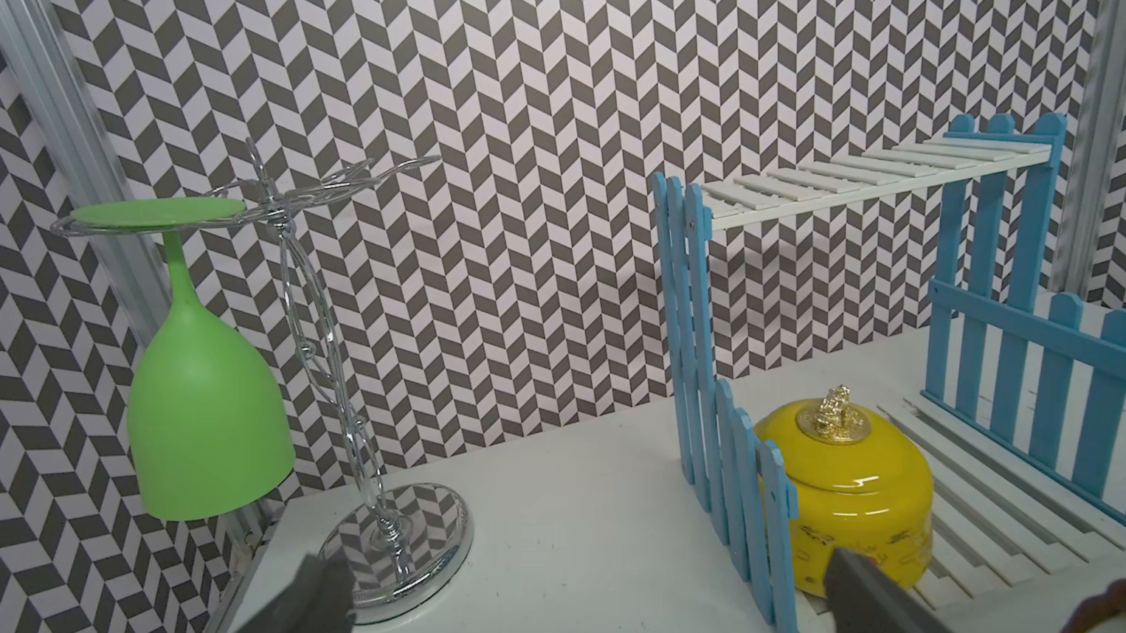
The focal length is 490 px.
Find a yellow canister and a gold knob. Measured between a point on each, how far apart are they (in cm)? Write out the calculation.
Yellow canister: pixel (857, 468), depth ≈ 34.1 cm
Gold knob: pixel (832, 422), depth ≈ 35.9 cm
Difference in the image plane ≈ 2.5 cm
Depth difference = 35.9 - 34.1 = 1.8 cm
Distance = √(difference in the image plane² + depth difference²) = √(2.5² + 1.8²) = 3.1 cm
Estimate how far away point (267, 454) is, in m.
0.325
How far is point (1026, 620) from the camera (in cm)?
33.9
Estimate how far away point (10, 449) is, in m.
0.359
